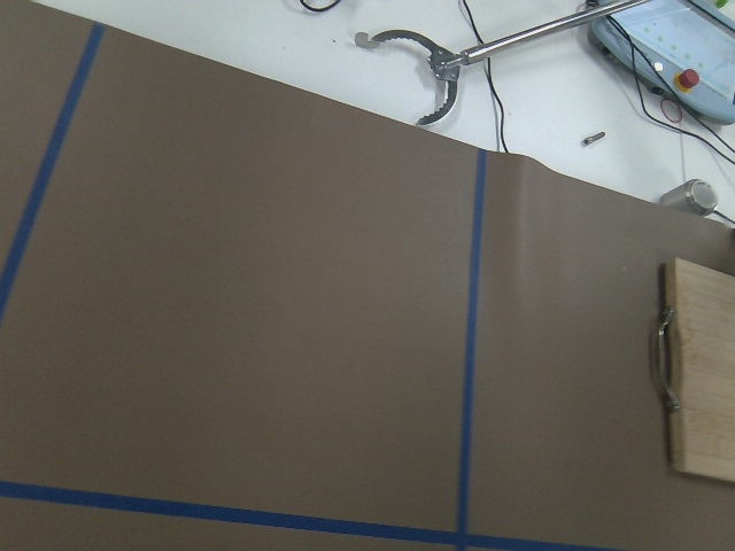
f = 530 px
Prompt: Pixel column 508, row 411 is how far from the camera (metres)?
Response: 0.517

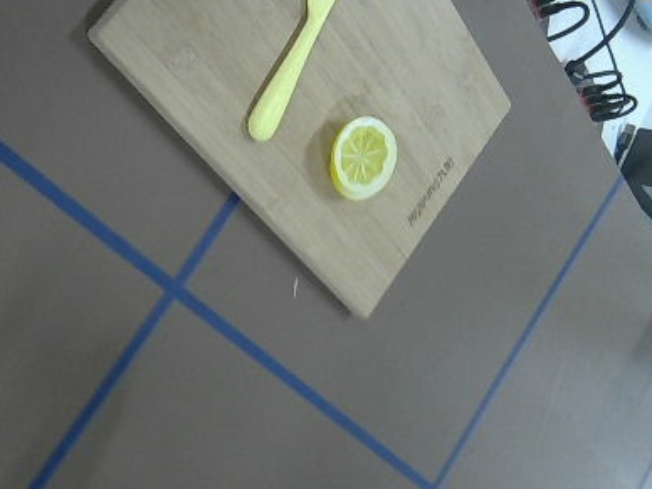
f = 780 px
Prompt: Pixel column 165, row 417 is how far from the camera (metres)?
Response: 0.576

